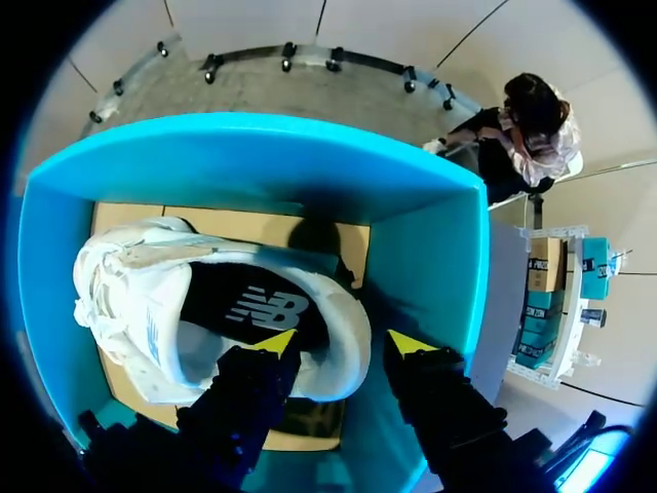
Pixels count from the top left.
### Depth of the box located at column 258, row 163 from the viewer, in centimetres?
Maybe 8.1 centimetres.

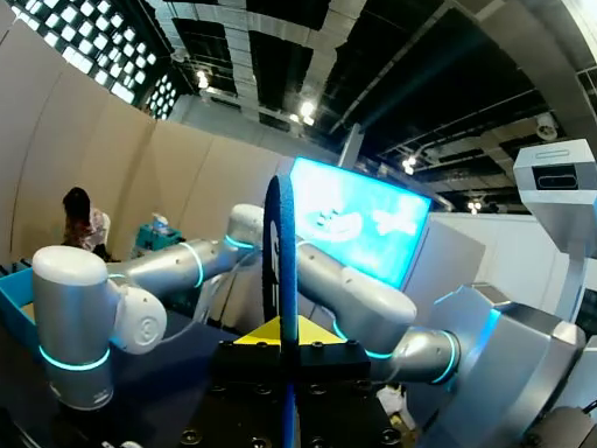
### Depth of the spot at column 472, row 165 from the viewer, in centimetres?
Maybe 601.7 centimetres.

